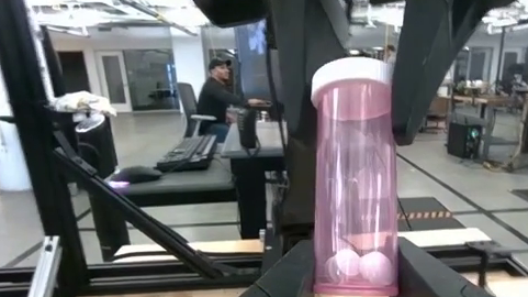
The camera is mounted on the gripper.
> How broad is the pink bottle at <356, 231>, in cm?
2.3
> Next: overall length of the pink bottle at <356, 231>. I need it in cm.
6.6
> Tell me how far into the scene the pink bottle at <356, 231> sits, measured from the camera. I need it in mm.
96
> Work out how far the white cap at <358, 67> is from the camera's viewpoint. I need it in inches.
4.0
